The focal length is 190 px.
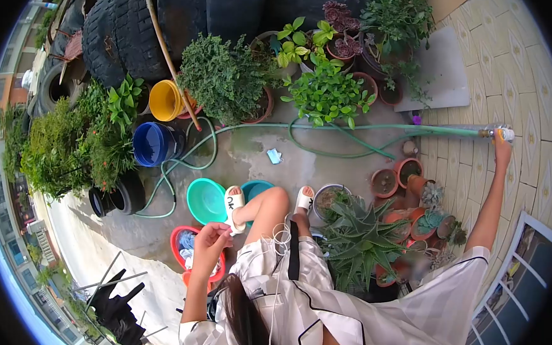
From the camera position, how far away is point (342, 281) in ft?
2.84

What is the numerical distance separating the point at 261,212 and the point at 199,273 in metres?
0.36

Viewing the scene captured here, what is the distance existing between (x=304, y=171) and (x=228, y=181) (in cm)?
56.9

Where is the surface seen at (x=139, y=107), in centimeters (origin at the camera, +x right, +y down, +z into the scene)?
(-100.1, -46.5, 109.8)

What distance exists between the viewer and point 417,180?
730 millimetres

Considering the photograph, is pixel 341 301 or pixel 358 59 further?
pixel 358 59

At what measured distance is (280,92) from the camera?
1.17 metres

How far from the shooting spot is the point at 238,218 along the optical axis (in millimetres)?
1013

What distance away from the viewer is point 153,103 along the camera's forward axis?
1.03m

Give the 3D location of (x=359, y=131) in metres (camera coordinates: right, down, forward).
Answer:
(0.519, -0.253, 1.114)

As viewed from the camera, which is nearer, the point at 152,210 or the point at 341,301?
the point at 341,301

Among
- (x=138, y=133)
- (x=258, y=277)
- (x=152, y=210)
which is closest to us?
(x=258, y=277)

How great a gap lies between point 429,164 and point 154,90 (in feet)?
5.76

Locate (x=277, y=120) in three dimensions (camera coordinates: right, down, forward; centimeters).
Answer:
(1.2, -34.4, 126.1)

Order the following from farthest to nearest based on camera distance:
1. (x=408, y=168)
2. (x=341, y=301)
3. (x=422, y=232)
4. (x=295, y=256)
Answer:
(x=408, y=168) > (x=422, y=232) > (x=295, y=256) > (x=341, y=301)

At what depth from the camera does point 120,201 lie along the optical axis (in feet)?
4.93

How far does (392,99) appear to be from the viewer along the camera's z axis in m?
0.95

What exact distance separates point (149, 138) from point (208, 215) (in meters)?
1.33

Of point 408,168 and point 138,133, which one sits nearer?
point 408,168

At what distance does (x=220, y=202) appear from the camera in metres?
1.44

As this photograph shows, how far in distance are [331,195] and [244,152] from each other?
0.67 m

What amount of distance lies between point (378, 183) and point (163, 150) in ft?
4.69

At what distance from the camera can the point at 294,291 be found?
29.7 cm
